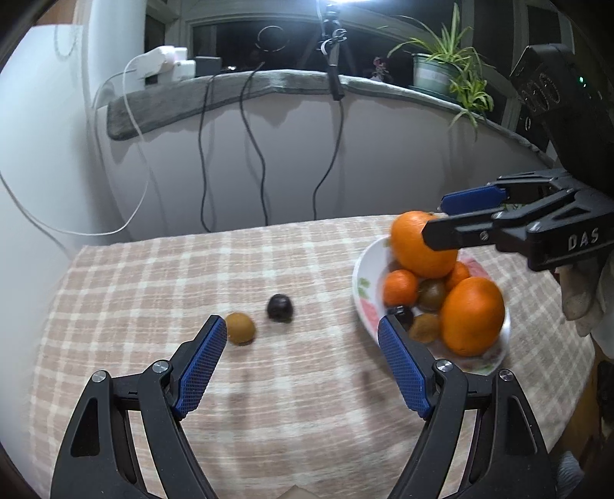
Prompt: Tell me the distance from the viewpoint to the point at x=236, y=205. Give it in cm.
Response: I'd say 46.8 cm.

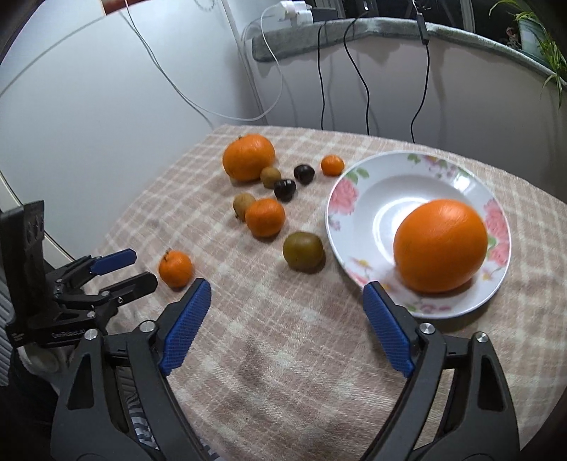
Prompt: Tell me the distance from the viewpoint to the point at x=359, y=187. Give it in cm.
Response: I'd say 20.5 cm.

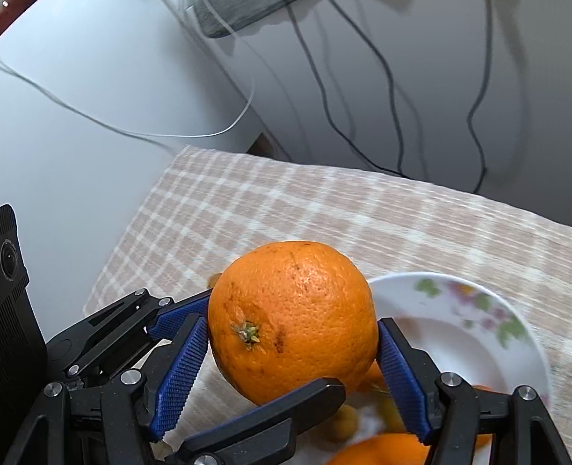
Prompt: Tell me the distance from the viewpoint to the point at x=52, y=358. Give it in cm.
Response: I'd say 9.9 cm.

